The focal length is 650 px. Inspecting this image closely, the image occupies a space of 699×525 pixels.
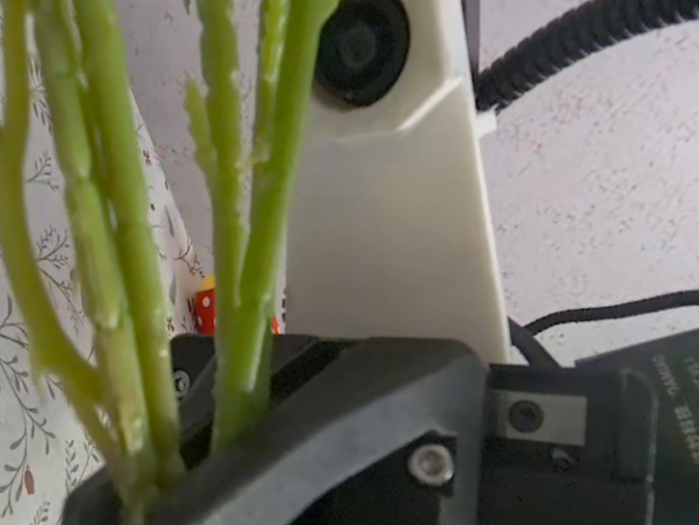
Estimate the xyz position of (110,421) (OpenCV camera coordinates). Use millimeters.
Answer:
(-28, 17, 72)

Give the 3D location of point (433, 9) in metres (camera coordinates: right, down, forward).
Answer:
(0.012, -0.041, 0.132)

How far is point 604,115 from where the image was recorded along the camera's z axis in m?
0.62

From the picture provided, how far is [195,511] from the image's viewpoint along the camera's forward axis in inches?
2.61

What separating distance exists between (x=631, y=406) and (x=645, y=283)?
594 mm

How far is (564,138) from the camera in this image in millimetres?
626

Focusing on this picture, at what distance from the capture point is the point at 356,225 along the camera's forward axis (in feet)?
0.51

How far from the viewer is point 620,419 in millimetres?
134

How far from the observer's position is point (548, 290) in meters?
0.69

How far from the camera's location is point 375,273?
156mm

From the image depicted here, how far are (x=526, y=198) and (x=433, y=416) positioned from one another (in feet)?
1.82

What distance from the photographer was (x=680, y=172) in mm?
648

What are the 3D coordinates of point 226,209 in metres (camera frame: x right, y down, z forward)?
(-0.016, -0.006, 0.085)

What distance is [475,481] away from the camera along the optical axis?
0.13 metres
